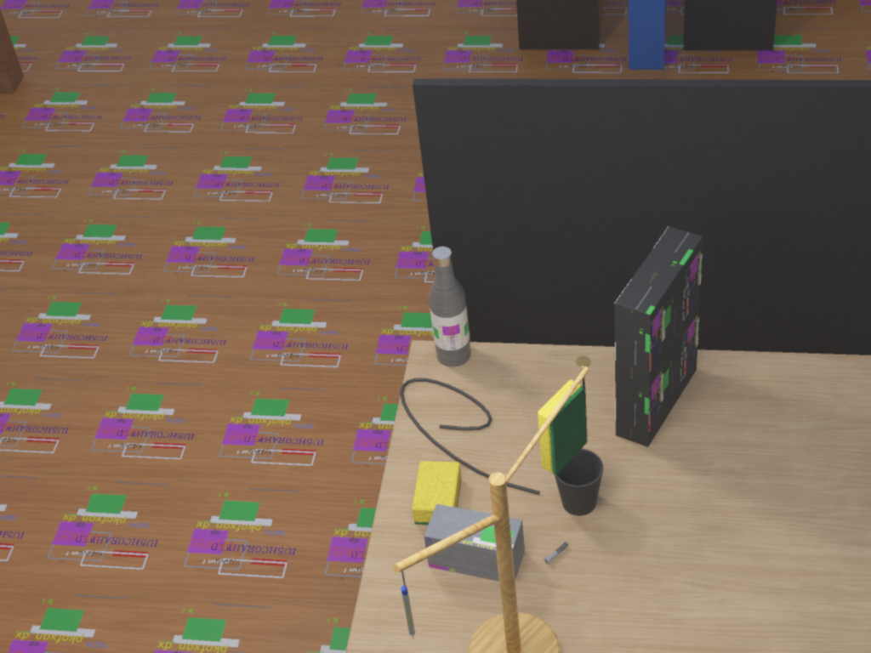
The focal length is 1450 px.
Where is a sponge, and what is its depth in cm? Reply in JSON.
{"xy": [435, 489], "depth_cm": 220.8}
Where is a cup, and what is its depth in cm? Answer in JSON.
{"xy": [580, 483], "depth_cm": 222.0}
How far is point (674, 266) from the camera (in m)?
2.145
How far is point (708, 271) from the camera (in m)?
2.692
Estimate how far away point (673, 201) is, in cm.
258.8
